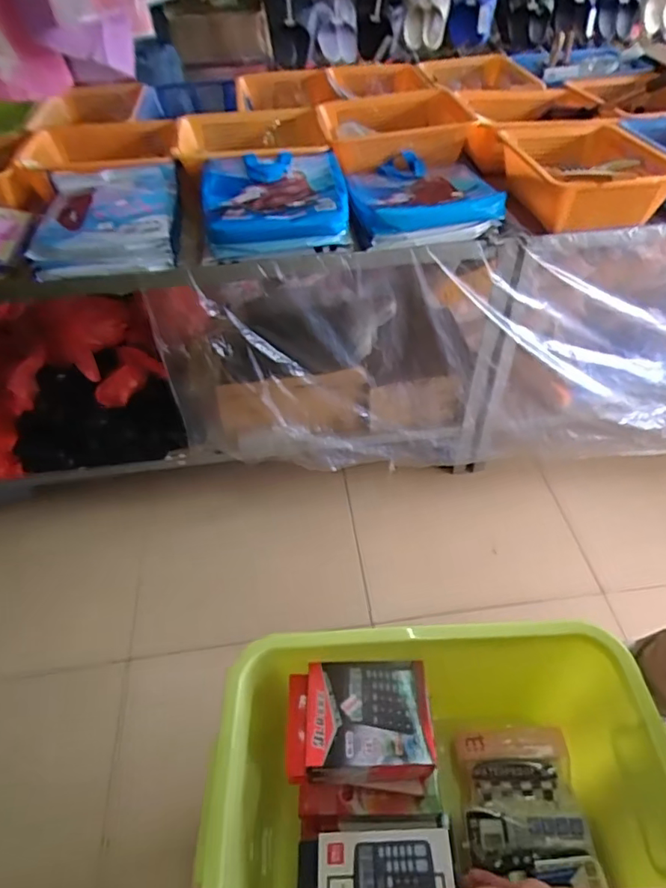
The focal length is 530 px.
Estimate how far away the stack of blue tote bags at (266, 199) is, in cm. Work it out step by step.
Edge pixels: (202, 205), (349, 206)
Real span ≈ 32.0 cm
Span in pixels = √((349 - 202)² + (206 - 205)²) = 147 px
Distance from the camera = focal length · real span / span in pixels = 530 · 32.0 / 147 = 115.4 cm
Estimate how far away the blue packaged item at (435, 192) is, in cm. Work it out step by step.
Edge pixels: (350, 206), (506, 195)
Real span ≈ 35.0 cm
Span in pixels = √((506 - 350)² + (206 - 195)²) = 156 px
Distance from the camera = focal length · real span / span in pixels = 530 · 35.0 / 156 = 118.9 cm
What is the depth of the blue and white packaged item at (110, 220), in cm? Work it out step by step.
Edge pixels: (25, 251), (176, 251)
Real span ≈ 32.6 cm
Span in pixels = 176 - 25 = 151 px
Distance from the camera = focal length · real span / span in pixels = 530 · 32.6 / 151 = 114.4 cm
